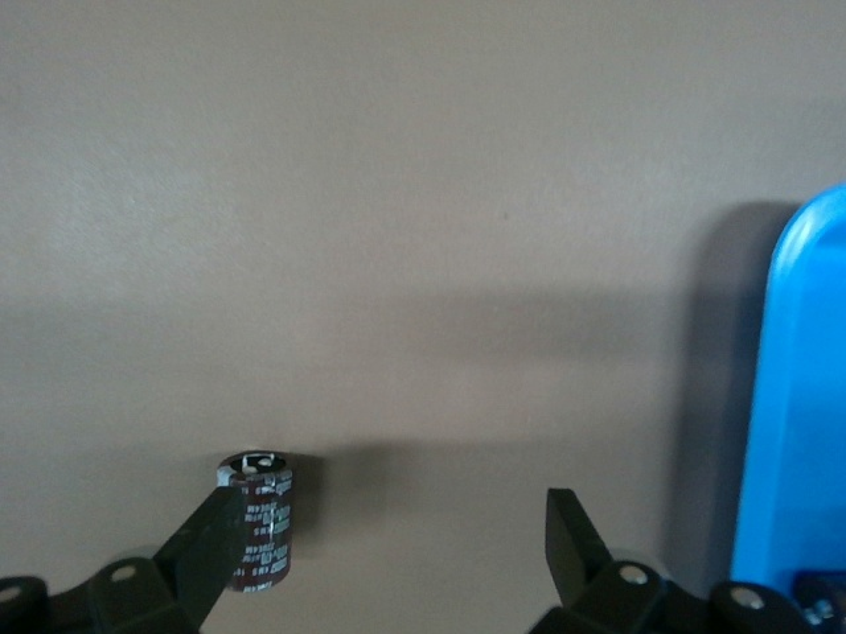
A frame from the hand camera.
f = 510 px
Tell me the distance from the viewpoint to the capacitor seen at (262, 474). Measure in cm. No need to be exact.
19
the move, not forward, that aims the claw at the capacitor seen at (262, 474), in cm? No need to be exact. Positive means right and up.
-5, +0
